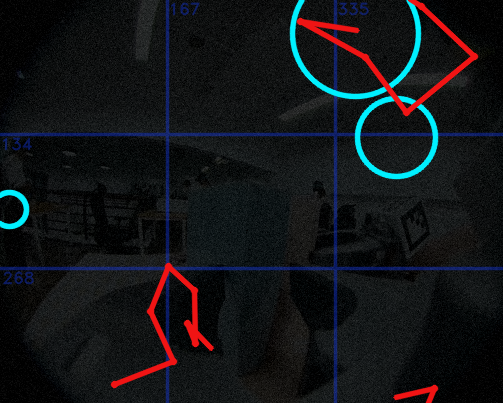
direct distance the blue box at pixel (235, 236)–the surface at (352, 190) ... 9.8 feet
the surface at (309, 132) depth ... 8.5 feet
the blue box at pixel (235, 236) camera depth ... 0.3 feet
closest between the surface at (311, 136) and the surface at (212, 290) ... The surface at (212, 290)
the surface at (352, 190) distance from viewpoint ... 7.1 feet
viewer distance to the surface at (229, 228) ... 0.3 feet
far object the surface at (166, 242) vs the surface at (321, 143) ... The surface at (321, 143)
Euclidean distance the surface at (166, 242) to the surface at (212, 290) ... 9.9 feet
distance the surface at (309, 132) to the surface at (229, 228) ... 11.1 feet
